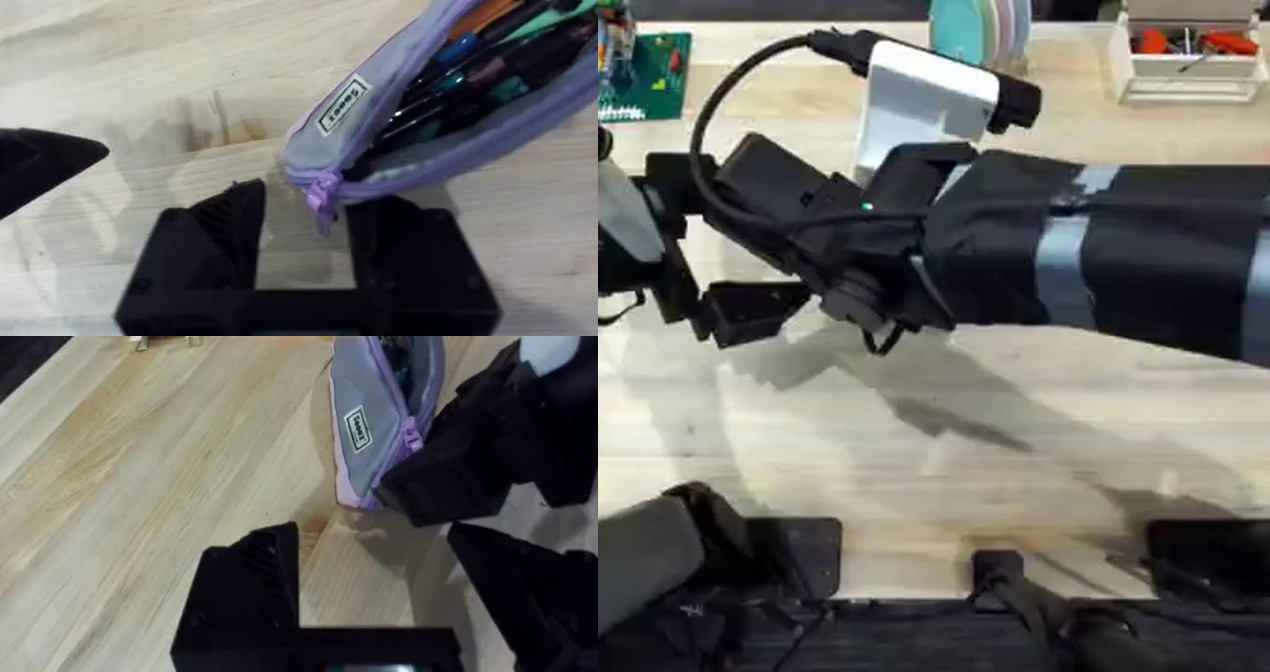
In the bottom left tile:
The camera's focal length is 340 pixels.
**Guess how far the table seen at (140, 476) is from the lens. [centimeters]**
35.1 centimeters

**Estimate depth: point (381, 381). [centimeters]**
25.1 centimeters

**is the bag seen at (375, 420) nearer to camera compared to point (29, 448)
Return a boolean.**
True

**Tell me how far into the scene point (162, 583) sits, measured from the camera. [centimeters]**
30.6 centimeters

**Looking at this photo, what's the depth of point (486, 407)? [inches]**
6.5 inches

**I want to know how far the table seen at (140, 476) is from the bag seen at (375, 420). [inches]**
9.5 inches

